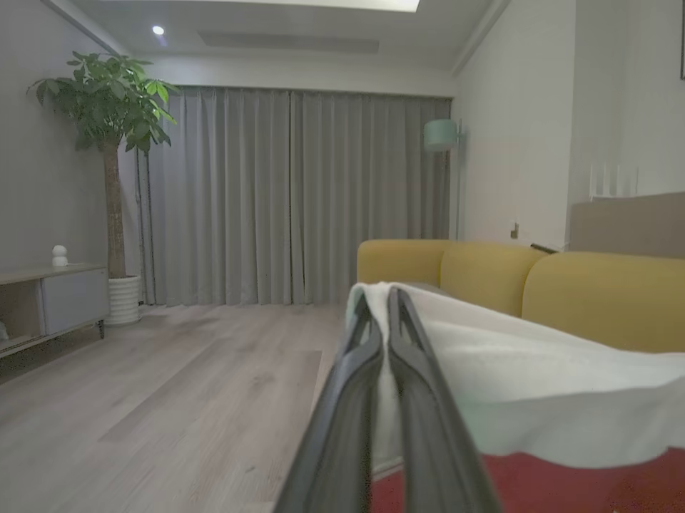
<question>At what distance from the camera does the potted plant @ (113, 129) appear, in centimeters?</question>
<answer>The depth is 261.5 cm.</answer>
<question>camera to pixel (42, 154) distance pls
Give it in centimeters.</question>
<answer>Estimated at 235.9 cm.</answer>
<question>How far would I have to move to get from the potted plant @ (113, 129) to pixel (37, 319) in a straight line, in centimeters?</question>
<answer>~140.5 cm</answer>
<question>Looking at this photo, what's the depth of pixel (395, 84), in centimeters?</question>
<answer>It's 328.2 cm away.</answer>
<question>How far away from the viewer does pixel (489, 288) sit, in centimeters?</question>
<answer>Around 165.6 cm.</answer>
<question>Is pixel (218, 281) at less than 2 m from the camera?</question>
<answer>no</answer>
